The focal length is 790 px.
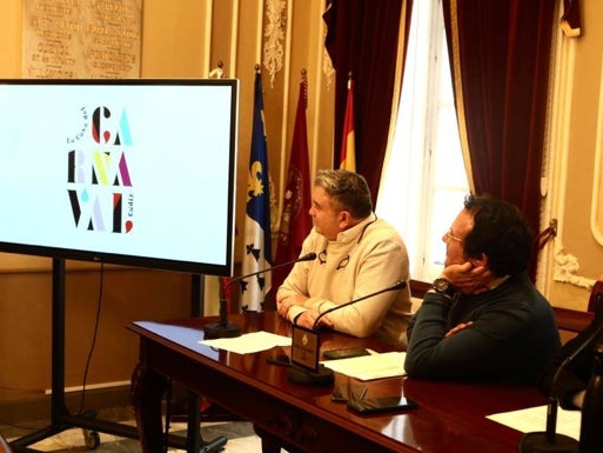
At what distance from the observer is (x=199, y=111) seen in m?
3.08

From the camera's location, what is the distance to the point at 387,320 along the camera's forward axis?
2.83m

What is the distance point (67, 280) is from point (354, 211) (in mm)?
1673

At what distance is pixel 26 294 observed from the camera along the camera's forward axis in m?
3.77

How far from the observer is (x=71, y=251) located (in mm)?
3282

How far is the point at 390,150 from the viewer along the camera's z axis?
382 centimetres

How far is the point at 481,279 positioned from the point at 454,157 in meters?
1.77

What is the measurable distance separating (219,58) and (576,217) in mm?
2068

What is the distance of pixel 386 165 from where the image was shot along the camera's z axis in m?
3.84

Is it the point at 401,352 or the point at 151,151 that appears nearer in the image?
the point at 401,352

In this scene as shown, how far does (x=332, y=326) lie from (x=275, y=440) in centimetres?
42

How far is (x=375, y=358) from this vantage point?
2236mm

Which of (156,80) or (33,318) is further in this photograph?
(33,318)

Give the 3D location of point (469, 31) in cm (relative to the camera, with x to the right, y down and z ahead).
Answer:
(70, -81, 328)

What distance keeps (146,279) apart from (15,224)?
0.86 metres

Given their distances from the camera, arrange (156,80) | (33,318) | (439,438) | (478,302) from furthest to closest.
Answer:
(33,318)
(156,80)
(478,302)
(439,438)

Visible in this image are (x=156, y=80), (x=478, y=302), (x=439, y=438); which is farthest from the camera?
(x=156, y=80)

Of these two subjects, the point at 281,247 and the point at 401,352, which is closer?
the point at 401,352

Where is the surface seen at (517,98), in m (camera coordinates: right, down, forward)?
(0.83, -0.49, 3.03)

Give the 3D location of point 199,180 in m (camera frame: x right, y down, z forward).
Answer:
(-0.40, -0.18, 3.10)

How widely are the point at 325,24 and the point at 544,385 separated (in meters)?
2.78

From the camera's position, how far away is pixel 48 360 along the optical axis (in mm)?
3852

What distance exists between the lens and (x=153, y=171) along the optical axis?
316cm
